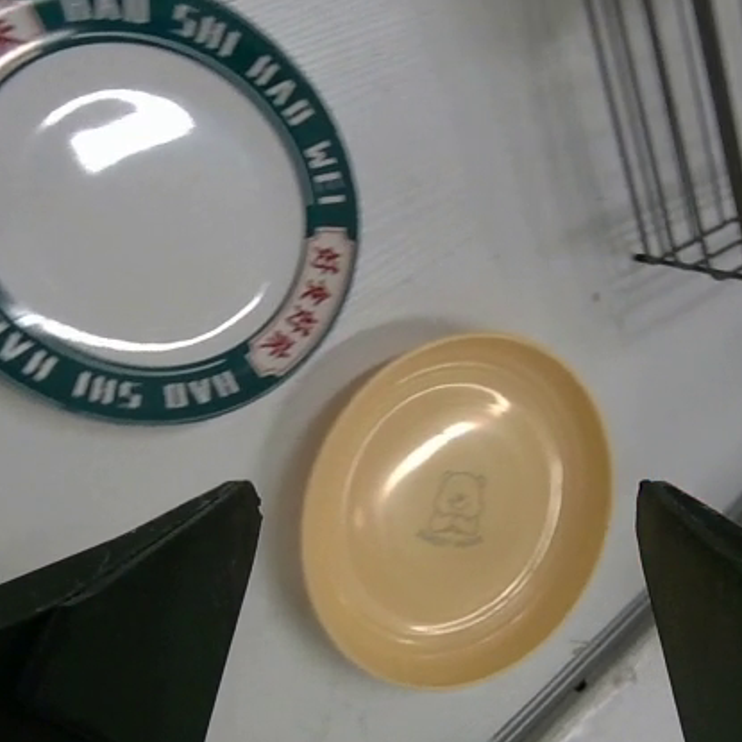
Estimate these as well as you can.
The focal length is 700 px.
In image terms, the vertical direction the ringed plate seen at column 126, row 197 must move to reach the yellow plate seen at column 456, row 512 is down.
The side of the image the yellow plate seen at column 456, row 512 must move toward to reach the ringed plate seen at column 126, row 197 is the left.
